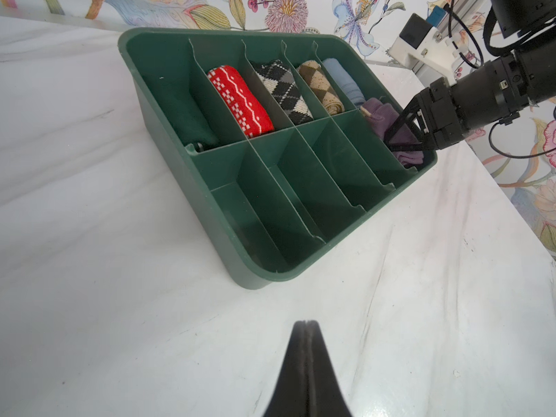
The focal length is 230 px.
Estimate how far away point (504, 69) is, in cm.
22.7
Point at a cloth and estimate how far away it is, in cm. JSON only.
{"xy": [248, 112], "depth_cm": 24.6}
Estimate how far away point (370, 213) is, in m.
0.227
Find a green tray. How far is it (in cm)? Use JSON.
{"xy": [280, 191], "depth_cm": 21.2}
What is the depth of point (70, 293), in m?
0.171
